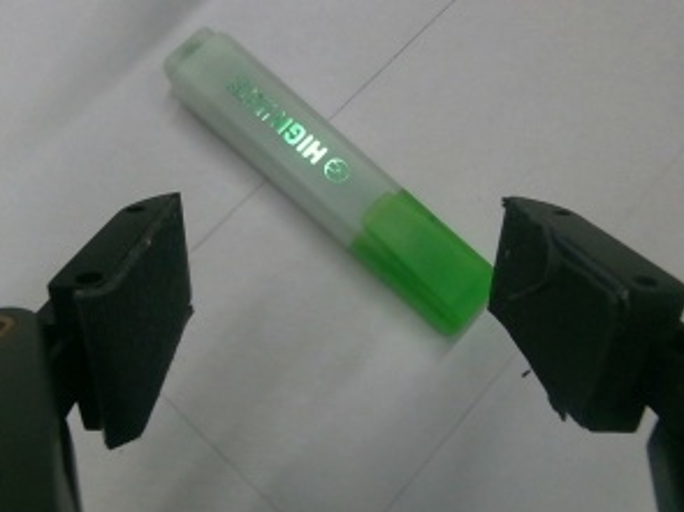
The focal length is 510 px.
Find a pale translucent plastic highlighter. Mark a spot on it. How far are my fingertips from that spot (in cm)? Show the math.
Where the fingertips would meet: pixel (330, 256), depth ≈ 10.8 cm
Pale translucent plastic highlighter: pixel (328, 184), depth ≈ 14.7 cm
Forward = object depth - fingertip depth = 14.7 - 10.8 = 3.9 cm
Right of the fingertips ≈ 0.1 cm
Down from the fingertips ≈ -2.3 cm
Total distance = √(forward² + right² + down²) = √(3.9² + 0.1² + (-2.3)²) = 4.5 cm
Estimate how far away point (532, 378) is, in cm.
14.8
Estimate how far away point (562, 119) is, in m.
0.168
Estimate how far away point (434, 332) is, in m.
0.151
